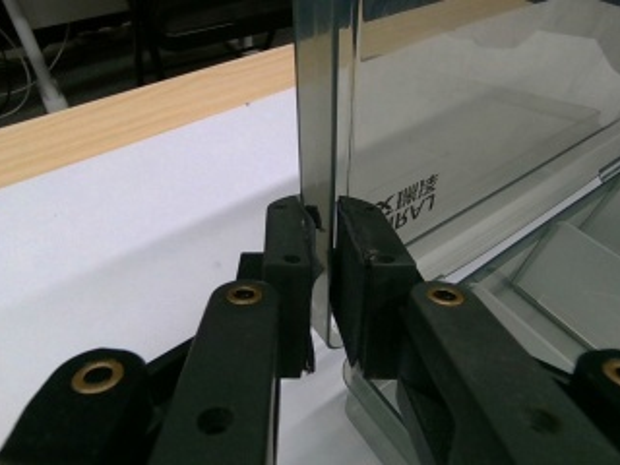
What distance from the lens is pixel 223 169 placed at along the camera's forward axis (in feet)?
0.767

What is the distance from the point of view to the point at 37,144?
276mm

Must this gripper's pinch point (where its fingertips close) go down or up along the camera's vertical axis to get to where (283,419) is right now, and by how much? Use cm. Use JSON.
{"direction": "down", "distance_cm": 6.3}

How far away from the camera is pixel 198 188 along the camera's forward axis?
8.77 inches

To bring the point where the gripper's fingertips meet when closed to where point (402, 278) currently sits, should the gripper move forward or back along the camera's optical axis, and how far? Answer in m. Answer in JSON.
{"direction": "back", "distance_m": 0.033}

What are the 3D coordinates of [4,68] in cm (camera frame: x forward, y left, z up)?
(152.3, 114.9, 61.7)

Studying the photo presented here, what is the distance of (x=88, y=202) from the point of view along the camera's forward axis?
21.3 cm

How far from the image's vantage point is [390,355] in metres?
0.085

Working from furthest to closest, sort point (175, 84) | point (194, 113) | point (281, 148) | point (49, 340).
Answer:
point (175, 84), point (194, 113), point (281, 148), point (49, 340)

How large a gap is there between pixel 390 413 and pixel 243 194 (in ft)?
0.491

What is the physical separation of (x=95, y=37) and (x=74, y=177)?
187.9 cm

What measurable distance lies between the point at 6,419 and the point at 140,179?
0.420 ft

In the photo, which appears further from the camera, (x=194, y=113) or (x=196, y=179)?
(x=194, y=113)

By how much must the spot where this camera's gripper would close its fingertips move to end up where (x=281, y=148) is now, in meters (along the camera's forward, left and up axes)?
(0.137, 0.022, 0.052)

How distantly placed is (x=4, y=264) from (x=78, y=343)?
0.200ft

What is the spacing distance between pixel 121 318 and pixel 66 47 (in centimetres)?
190.6

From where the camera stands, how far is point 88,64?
5.212 feet

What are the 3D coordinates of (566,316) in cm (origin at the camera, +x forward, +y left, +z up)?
(17.0, -10.2, -3.3)

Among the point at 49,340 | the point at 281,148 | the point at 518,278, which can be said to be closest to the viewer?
the point at 49,340

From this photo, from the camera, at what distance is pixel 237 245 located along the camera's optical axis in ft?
0.649

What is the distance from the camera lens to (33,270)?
0.183m

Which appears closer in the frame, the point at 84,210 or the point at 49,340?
the point at 49,340

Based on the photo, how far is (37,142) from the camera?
27.7cm

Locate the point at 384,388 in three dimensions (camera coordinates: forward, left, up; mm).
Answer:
(99, -17, -37)

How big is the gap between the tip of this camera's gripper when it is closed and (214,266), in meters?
0.092

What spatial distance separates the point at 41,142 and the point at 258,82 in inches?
6.58

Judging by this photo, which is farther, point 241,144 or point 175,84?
point 175,84
